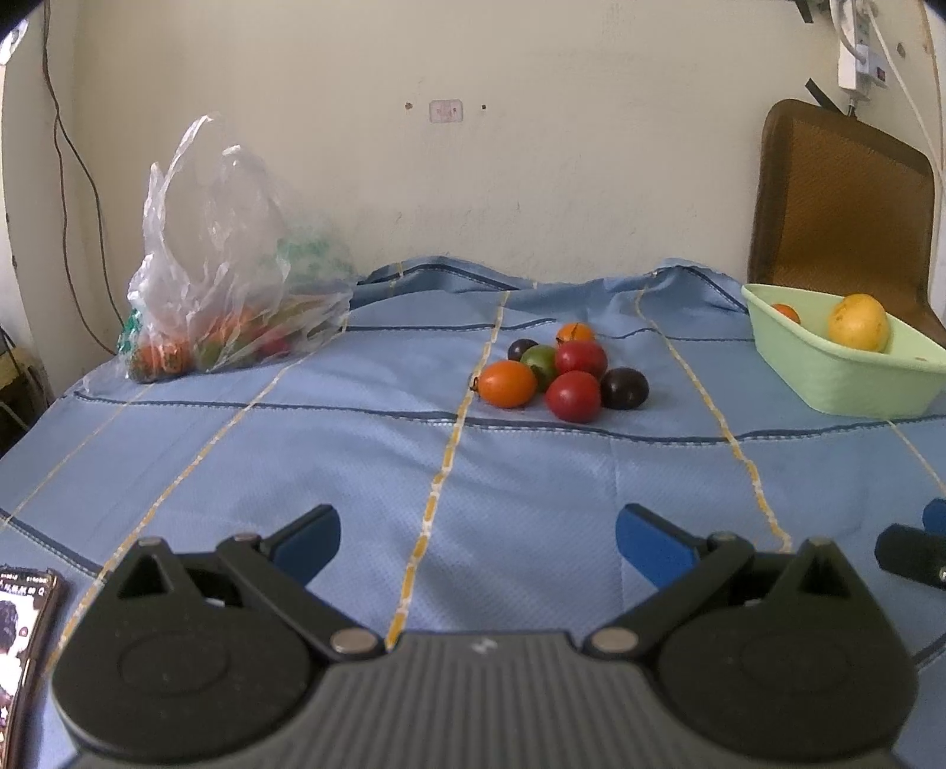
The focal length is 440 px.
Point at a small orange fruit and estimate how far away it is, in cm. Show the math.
Position in the image: (507, 383)
Endpoints: (487, 366), (527, 402)
Size in pixels = √((527 - 487)² + (402 - 366)²) = 54 px
Real size ≈ 3.1 cm
Depth = focal length · real size / size in pixels = 440 · 3.1 / 54 = 25.3 cm
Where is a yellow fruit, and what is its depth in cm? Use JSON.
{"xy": [858, 324], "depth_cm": 27.0}
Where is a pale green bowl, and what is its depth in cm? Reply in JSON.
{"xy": [839, 380], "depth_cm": 21.2}
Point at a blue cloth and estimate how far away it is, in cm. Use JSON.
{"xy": [353, 428], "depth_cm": 24.5}
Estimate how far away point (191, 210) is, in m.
0.29
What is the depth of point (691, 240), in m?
0.43
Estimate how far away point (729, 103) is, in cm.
33.6
